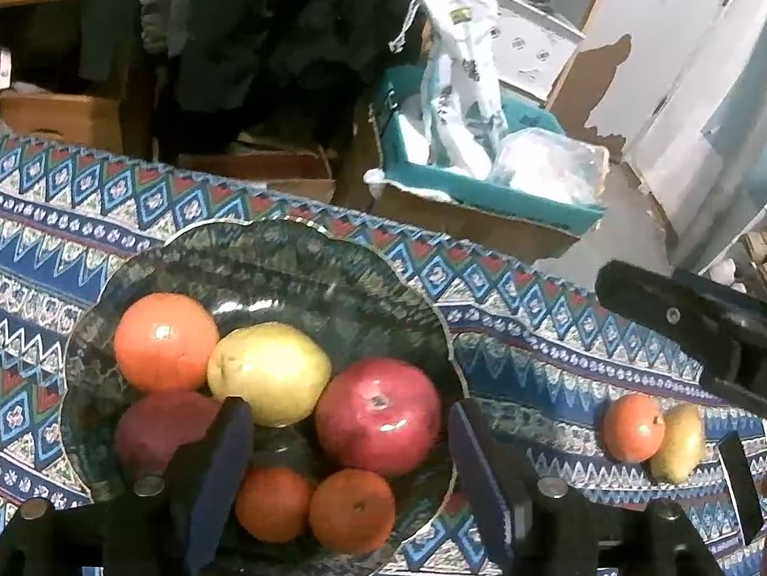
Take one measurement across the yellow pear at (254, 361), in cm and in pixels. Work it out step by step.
True size ≈ 6.4 cm
Endpoints: (219, 340), (317, 401)
Apparent size = sqrt((317 - 219)^2 + (401 - 340)^2) = 115 px
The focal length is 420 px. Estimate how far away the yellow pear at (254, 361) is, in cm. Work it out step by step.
Depth = focal length * true size / apparent size = 420 * 6.4 / 115 = 23.4 cm
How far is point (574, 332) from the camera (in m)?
0.361
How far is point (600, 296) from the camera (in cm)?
13.1
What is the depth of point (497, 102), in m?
0.617
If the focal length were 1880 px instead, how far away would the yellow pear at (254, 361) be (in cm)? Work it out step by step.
Depth = focal length * true size / apparent size = 1880 * 6.4 / 115 = 104.6 cm
